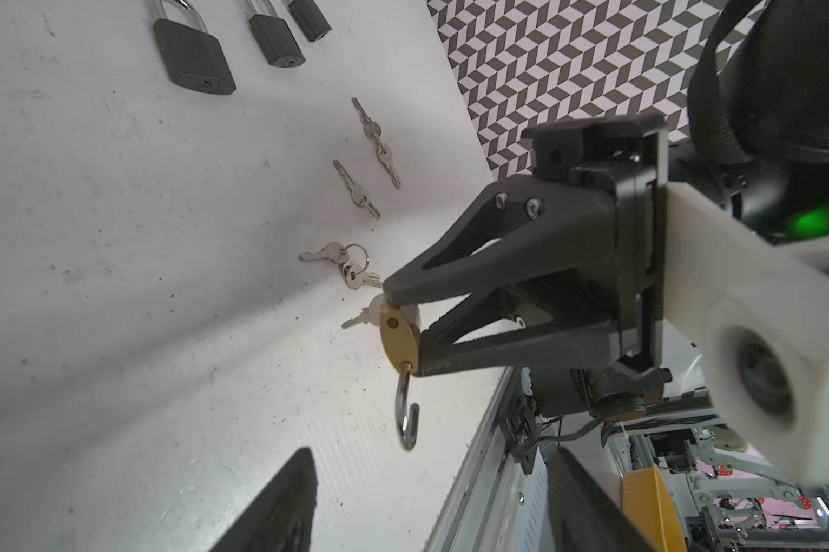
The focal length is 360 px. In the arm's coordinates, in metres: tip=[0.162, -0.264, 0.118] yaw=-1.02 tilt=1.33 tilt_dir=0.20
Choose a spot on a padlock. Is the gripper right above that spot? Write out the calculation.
Padlock: at (397, 339)
Spot straight below the gripper: (210, 506)
Gap right in the image ≈ 0.000 m
Gap up in the image ≈ 0.039 m
Image right, in the arm's axes = (cos(yaw), sin(yaw)) = (cos(-1.02), sin(-1.02)) = (0.523, -0.852)
Image up, in the arm's axes = (-sin(yaw), cos(yaw)) = (0.852, 0.523)
Move = gap right * image right + gap up * image up = 0.000 * (0.523, -0.852) + 0.039 * (0.852, 0.523) = (0.033, 0.020) m
Goal = tip + move = (0.162, -0.264) + (0.033, 0.020) = (0.195, -0.244) m
Length of the move = sqrt(0.033^2 + 0.020^2) = 0.039 m
Lined up (within 0.02 m)? 0.039 >= 0.02, so no
